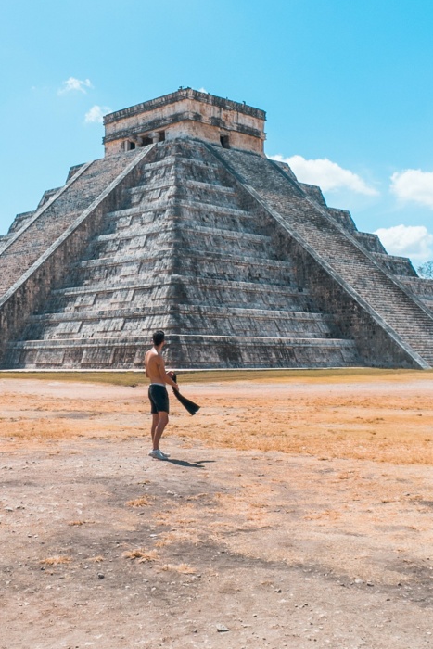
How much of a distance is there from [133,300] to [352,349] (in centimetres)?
819

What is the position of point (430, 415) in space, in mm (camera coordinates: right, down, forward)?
(3553, 1486, 13654)

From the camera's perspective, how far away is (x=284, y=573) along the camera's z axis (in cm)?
499

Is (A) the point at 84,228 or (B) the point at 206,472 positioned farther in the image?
(A) the point at 84,228

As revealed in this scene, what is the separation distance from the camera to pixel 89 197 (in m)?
36.3

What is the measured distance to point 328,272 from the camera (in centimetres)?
3097

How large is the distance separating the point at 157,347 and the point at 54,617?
533 cm

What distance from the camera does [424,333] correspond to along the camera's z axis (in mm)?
30636

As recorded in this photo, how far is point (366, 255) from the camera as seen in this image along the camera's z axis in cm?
3472

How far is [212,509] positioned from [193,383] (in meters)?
14.3

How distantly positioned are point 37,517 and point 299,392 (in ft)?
41.3

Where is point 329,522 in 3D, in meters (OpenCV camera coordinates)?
(0.83, 1.46, 6.16)

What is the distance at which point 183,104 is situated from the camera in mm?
38000

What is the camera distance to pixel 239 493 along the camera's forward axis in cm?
722

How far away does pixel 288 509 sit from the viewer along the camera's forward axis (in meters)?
6.62

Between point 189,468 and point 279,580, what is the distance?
3.56 m

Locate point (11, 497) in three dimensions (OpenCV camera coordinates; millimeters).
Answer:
(-1744, 1455, 6860)

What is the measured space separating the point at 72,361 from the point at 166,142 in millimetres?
14523

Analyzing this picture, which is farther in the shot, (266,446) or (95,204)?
(95,204)

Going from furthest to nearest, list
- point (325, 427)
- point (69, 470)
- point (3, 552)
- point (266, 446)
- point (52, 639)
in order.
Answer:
1. point (325, 427)
2. point (266, 446)
3. point (69, 470)
4. point (3, 552)
5. point (52, 639)

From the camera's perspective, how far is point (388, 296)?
3213 centimetres

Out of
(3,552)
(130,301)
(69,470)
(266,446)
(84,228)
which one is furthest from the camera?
(84,228)

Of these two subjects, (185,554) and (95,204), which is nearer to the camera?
(185,554)
